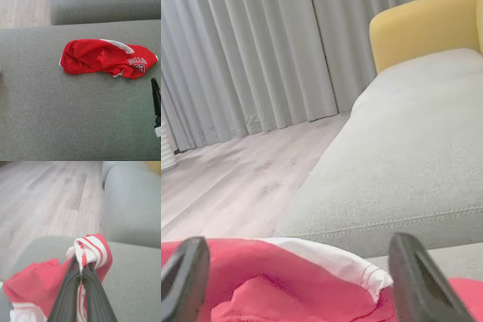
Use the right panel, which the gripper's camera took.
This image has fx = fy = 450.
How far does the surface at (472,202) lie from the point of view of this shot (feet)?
2.1 ft
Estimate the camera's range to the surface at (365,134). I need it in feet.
3.7 ft
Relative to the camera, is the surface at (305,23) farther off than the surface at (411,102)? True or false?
true
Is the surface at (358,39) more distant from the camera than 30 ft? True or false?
false
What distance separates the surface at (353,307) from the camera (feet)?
1.0 ft
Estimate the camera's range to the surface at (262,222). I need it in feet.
5.9 ft
